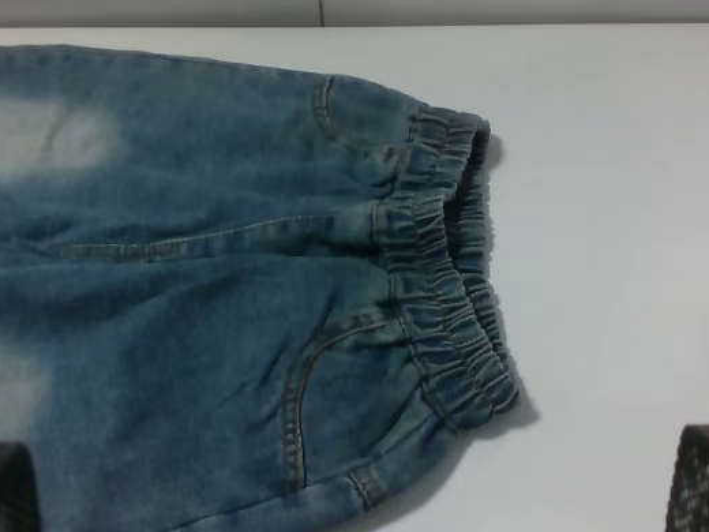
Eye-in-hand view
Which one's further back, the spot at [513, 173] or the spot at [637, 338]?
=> The spot at [513, 173]
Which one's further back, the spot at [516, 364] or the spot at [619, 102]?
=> The spot at [619, 102]
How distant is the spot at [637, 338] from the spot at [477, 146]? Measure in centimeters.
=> Around 16.9 centimetres
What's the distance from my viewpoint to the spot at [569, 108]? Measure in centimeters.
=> Around 58.5 centimetres
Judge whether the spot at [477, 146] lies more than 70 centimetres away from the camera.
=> No
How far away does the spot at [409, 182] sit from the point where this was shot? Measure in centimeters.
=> Around 51.8 centimetres
